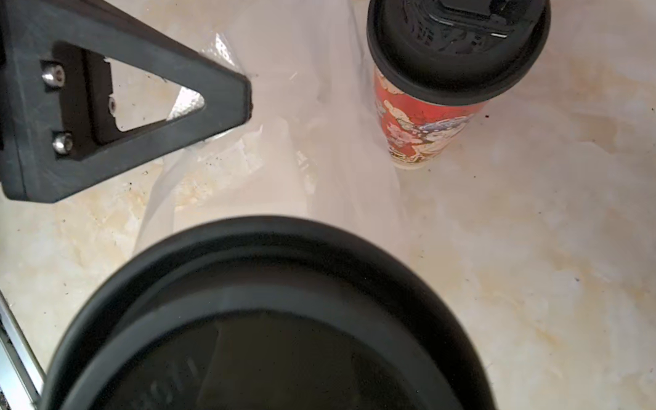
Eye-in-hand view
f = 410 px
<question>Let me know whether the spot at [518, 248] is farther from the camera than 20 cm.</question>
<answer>Yes.</answer>
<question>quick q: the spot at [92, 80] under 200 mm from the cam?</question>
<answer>Yes.</answer>
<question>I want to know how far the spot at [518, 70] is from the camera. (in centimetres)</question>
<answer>About 22.3 cm.</answer>
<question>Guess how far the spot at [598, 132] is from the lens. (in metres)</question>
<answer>Roughly 0.393 m from the viewpoint.</answer>
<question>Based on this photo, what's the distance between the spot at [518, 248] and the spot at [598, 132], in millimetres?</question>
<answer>~116 mm</answer>
